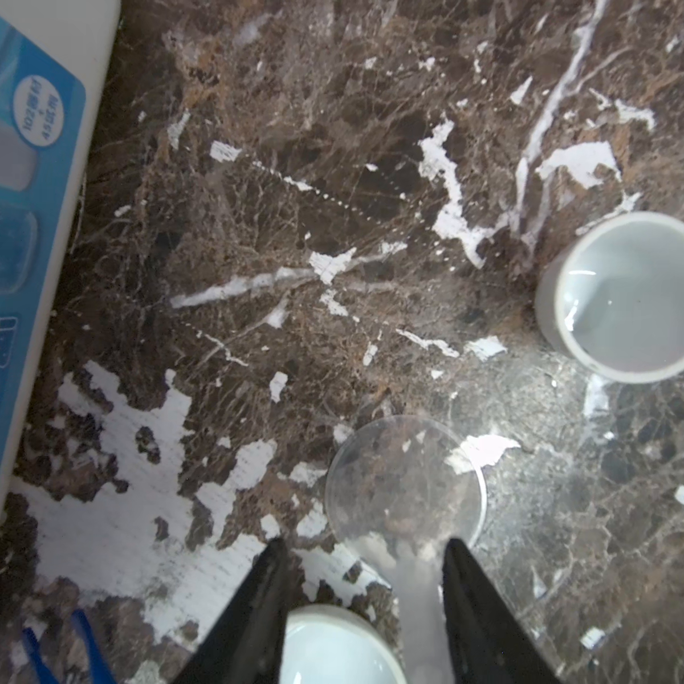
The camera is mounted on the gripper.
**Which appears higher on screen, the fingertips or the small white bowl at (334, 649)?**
The fingertips

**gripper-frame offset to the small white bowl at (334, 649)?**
1.0 cm to the left, 6.8 cm down, 1.7 cm forward

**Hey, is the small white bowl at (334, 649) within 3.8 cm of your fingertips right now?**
No

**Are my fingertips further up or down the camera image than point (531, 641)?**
Up

